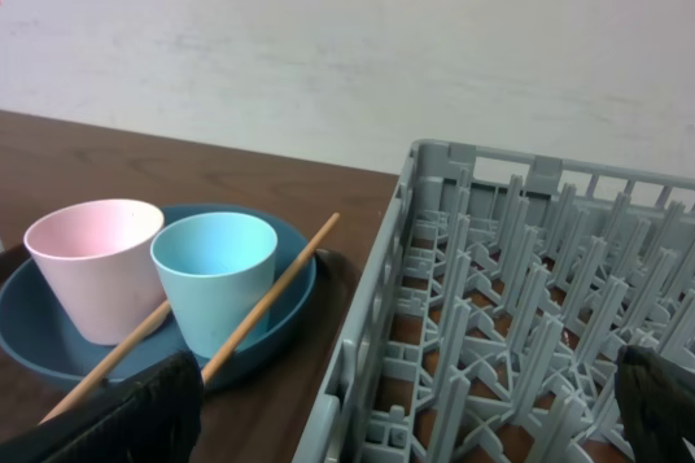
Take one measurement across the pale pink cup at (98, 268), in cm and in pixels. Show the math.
True size ≈ 6.7 cm
Edge pixels: (56, 294), (155, 235)
Size in the image = √((155 - 56)² + (294 - 235)²) = 115 px
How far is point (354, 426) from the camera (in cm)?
21.8
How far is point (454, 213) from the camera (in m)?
0.474
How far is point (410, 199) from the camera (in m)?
0.412
